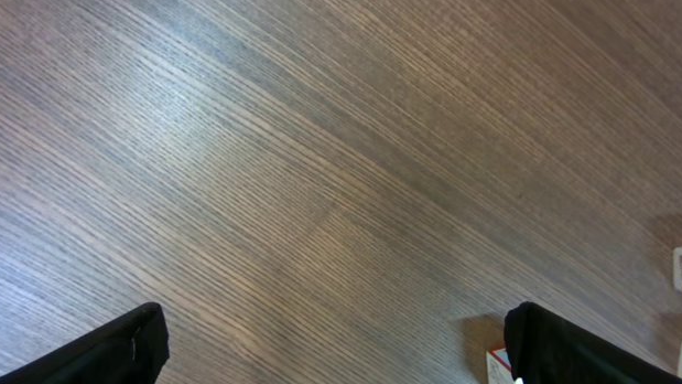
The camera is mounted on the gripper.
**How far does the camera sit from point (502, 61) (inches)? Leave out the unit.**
8.6

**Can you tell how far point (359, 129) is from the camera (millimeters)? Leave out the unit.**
207

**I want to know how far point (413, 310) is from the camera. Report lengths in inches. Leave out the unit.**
8.6

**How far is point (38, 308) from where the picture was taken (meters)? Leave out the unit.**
0.185

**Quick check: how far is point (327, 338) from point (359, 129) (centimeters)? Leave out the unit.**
12.3

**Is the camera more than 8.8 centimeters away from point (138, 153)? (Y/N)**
Y.

